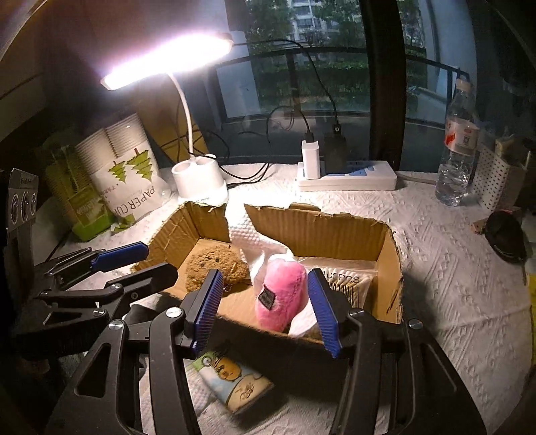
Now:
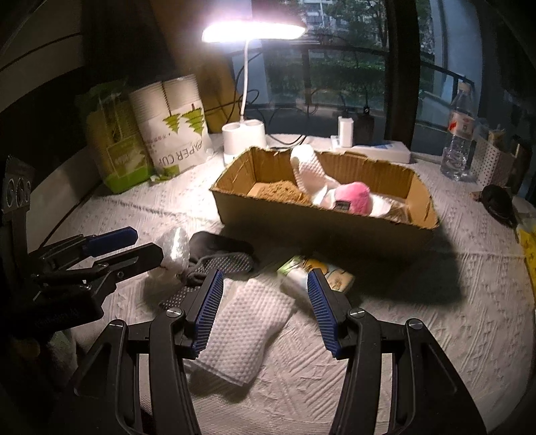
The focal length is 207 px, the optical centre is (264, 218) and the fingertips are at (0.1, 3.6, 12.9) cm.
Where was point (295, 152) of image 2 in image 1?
[227, 211]
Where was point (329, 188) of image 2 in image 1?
[269, 254]
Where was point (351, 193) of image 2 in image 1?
[278, 281]
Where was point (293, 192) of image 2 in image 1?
[225, 264]
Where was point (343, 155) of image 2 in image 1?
[288, 210]
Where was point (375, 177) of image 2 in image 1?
[333, 237]
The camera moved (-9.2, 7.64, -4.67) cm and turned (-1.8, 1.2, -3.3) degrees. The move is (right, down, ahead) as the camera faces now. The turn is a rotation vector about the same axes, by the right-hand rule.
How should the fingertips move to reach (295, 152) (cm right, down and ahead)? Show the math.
In image 1: (227, 211)
Lens distortion: small
Corrected for the turn = (227, 211) rotated by (1.8, -1.2, 3.3) degrees = (223, 202)
Parallax in x = 223 - 295 = -72 px
Pixels from centre = 223 - 264 = -41 px
Depth = (focal length · move right - pixels from centre · move ahead) / parallax = (207 · (-9.2) - (-41) · (-4.67)) / (-72) = (-1904.4 - 191.47) / (-72) = -2095.87 / (-72) = 29.1 cm
Right of the camera ≈ 4.6 cm
Down from the camera ≈ -9.7 cm
From the fingertips = (right, down, depth) - fingertips = (4.6, -9.7, 29.1) - (0.1, 3.6, 12.9) = (4.5, -13.3, 16.2) cm
Between the fingers? no
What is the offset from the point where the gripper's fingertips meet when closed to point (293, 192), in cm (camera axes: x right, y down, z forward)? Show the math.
In image 1: (225, 264)
Lens distortion: small
Corrected for the turn = (225, 264) rotated by (1.8, -1.2, 3.3) degrees = (218, 255)
Parallax in x = 218 - 293 = -75 px
Pixels from centre = 218 - 264 = -46 px
Depth = (focal length · move right - pixels from centre · move ahead) / parallax = (207 · (-9.2) - (-46) · (-4.67)) / (-75) = (-1904.4 - 214.82) / (-75) = -2119.22 / (-75) = 28.3 cm
Right of the camera = (x - centre x) · depth / focal length = (293 - 264) · 28.3 / 207 = 4.0 cm
Down from the camera = (y - centre y) · depth / focal length = (192 - 218) · 28.3 / 207 = -3.6 cm
From the fingertips = (right, down, depth) - fingertips = (4.0, -3.6, 28.3) - (0.1, 3.6, 12.9) = (3.9, -7.2, 15.4) cm
Between the fingers? no
